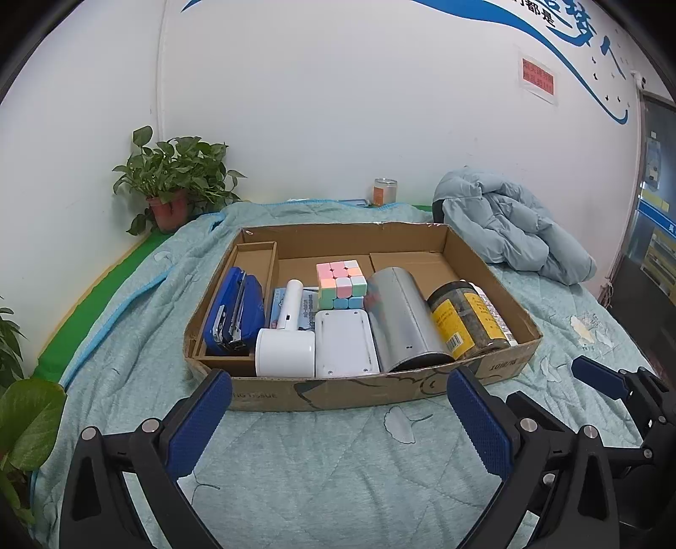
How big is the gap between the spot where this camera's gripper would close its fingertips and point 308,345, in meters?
0.12

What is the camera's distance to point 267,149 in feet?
2.72

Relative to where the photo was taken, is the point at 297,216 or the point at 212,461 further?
the point at 297,216

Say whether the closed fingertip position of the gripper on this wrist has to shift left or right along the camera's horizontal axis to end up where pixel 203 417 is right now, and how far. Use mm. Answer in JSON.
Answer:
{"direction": "left", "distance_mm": 50}

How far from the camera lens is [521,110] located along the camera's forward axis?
74.1 centimetres

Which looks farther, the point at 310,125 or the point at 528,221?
the point at 310,125

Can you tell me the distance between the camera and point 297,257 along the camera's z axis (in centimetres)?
56.0

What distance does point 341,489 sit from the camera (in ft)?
0.67

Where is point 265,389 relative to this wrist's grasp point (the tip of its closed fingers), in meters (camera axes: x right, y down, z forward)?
(-0.073, 0.064, 0.114)

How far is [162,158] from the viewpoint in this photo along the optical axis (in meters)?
0.60

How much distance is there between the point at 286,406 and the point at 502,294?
35.9 centimetres

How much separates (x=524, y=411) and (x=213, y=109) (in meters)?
1.10

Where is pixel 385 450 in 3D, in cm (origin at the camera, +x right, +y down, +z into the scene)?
(5.1, 17.0, 24.0)

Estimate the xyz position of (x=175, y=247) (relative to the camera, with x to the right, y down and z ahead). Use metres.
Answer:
(-0.412, -0.114, 0.560)

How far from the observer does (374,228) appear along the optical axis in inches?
21.02

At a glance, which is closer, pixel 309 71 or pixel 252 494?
pixel 252 494

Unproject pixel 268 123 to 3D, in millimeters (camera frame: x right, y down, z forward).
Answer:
(-250, -609, 768)

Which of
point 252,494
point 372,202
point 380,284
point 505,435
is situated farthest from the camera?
point 372,202

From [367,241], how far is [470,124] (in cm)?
80.1

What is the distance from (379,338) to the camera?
291 mm

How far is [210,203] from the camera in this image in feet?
2.63

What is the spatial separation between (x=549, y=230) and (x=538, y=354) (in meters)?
0.37

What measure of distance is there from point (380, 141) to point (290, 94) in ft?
1.24

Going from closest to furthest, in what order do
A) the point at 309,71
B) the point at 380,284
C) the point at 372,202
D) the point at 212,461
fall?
the point at 212,461 < the point at 380,284 < the point at 309,71 < the point at 372,202

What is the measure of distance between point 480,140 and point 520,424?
1177 mm

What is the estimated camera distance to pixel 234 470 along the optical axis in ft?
0.69

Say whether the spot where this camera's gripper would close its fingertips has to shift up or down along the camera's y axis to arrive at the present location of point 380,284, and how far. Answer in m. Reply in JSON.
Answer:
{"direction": "up", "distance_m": 0.046}
